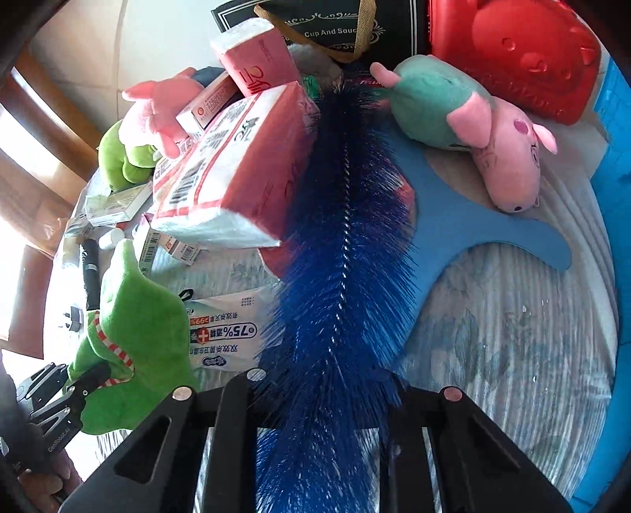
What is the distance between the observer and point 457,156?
20.4 cm

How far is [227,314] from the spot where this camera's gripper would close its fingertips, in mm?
92

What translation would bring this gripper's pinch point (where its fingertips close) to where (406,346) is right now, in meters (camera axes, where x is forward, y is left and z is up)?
(0.035, -0.067, -0.022)

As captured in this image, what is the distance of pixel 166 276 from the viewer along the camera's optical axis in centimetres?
23.4

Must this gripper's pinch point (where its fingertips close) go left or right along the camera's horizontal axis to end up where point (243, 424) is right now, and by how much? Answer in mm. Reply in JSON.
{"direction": "left", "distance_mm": 22}

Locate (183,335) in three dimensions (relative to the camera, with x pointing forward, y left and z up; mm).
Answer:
(163, 101, -52)

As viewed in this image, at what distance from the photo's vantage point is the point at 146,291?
13.9 cm

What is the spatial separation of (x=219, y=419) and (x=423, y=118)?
0.250 meters

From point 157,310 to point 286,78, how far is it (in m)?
0.207

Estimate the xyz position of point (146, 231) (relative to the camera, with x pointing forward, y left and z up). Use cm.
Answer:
(20.1, 17.0, 3.6)

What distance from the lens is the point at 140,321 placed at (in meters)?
0.134

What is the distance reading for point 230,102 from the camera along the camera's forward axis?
20.0 centimetres

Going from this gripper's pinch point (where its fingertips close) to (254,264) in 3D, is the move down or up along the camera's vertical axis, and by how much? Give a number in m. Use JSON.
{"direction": "up", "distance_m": 0.039}

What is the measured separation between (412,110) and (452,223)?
0.364ft

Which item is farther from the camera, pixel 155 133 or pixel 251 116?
pixel 155 133

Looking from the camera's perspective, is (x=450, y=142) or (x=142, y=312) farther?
(x=450, y=142)

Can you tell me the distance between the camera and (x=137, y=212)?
0.921 ft

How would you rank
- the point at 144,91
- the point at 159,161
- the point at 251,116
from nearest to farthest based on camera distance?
the point at 251,116 < the point at 144,91 < the point at 159,161

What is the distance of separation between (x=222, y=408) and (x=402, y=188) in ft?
0.520

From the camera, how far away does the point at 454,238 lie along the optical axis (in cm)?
17.0

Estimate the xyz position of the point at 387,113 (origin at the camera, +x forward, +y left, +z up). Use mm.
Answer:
(223, -81, 171)

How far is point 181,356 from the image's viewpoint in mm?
160

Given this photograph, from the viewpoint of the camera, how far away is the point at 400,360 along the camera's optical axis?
0.532ft

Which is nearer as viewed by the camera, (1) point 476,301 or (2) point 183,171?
(2) point 183,171

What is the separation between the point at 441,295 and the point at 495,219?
0.089m

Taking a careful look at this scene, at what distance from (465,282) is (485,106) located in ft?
0.517

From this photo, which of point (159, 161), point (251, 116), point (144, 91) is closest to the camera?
point (251, 116)
